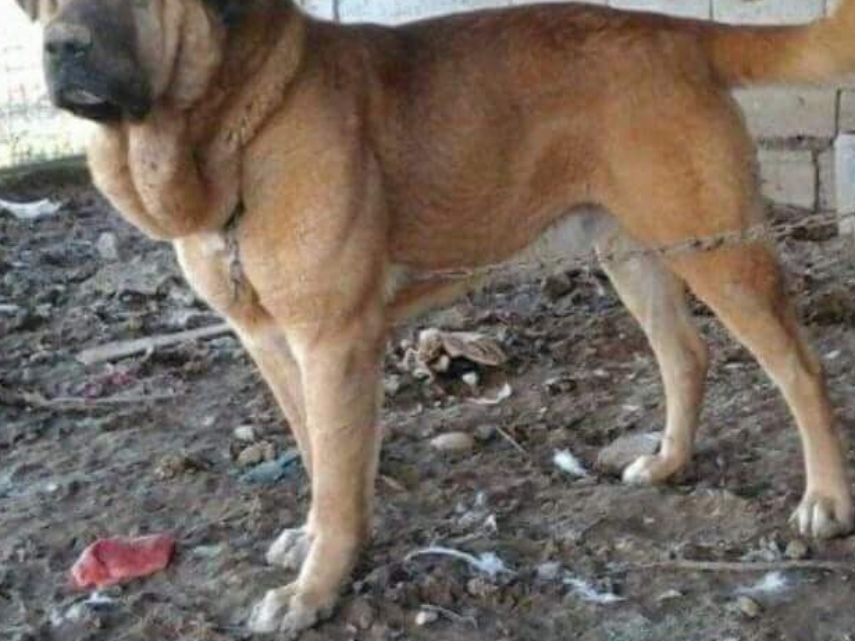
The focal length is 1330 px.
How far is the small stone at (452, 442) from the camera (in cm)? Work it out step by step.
Edge pixels: (429, 442), (474, 442)
Physical size: about 15.4 cm
Size in pixels = 474 - 429 = 45 px
Depth = focal length * physical size / size in pixels = 1330 * 15.4 / 45 = 455.2 cm
